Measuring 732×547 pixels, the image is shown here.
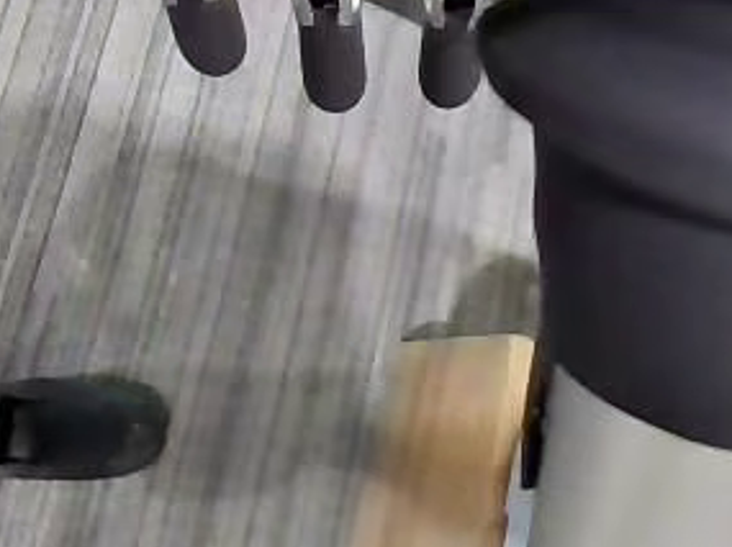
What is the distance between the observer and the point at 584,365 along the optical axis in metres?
0.079

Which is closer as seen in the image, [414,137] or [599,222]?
[599,222]

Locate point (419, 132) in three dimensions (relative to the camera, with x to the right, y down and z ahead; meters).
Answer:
(0.046, -0.123, 0.665)

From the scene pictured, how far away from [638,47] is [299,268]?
572 mm

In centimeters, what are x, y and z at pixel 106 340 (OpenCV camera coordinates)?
(-17.6, 4.4, 57.9)

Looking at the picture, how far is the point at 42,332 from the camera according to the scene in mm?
568

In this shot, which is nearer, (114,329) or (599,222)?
(599,222)

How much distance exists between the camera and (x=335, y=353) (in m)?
0.627

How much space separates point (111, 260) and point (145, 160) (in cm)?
7.6

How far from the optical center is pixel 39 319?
0.567 metres

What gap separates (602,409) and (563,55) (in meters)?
0.038

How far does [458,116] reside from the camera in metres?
0.676

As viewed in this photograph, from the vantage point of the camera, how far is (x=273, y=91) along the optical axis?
62.5 cm

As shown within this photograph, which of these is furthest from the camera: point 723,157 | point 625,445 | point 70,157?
point 70,157

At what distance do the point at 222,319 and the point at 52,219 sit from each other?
5.25 inches

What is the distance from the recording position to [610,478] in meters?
0.083

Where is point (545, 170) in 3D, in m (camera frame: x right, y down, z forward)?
(0.018, -0.010, 0.076)

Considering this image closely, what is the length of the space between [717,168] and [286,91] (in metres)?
0.596

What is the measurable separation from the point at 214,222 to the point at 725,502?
55.3cm

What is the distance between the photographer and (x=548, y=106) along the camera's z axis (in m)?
0.064

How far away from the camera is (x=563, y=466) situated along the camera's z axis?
0.090 metres

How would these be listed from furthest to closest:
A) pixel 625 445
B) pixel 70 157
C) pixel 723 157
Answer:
pixel 70 157 > pixel 625 445 > pixel 723 157
